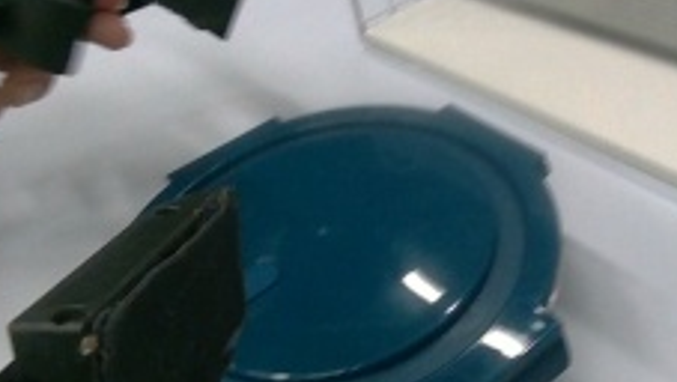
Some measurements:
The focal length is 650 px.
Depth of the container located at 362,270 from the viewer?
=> 7.7 in
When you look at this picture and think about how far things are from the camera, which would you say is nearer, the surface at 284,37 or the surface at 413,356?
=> the surface at 413,356
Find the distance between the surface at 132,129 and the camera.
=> 16.7 in
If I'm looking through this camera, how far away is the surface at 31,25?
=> 7.7 in
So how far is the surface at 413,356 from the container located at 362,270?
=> 1.4 in
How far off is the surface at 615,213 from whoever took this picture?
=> 11.1 in
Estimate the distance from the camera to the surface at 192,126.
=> 16.2 in
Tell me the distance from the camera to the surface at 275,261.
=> 8.1 in
